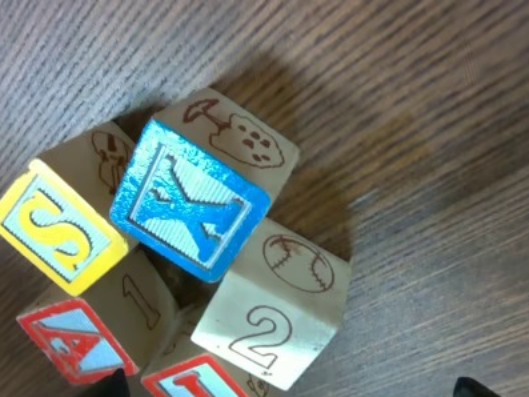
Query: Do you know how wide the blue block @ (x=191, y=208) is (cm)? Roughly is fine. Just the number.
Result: 3
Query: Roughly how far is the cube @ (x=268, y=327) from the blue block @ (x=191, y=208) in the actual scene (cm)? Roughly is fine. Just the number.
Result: 4
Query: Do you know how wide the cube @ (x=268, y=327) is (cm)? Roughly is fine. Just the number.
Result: 3
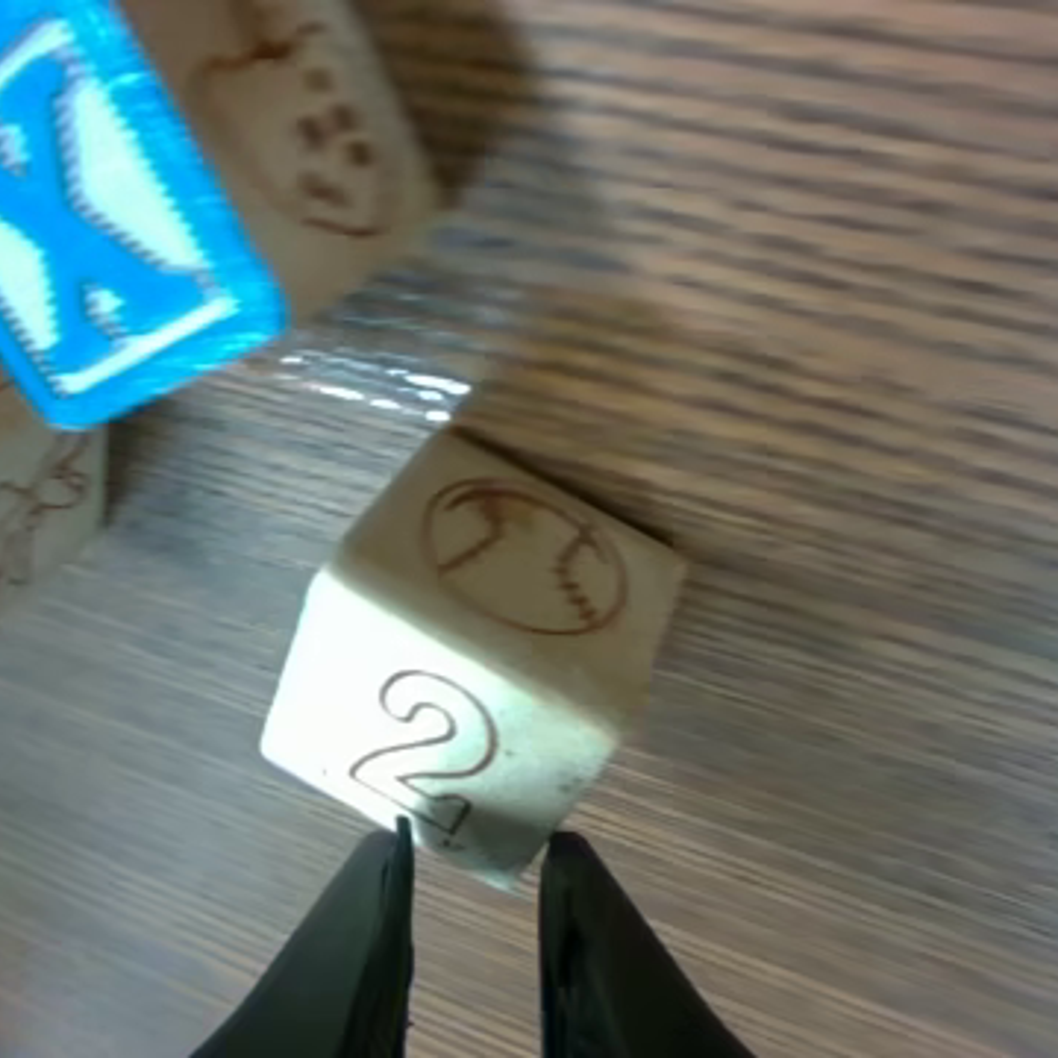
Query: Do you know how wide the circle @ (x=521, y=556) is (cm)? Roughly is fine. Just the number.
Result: 2
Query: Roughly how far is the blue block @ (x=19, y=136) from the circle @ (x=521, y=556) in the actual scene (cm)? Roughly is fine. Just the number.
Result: 6
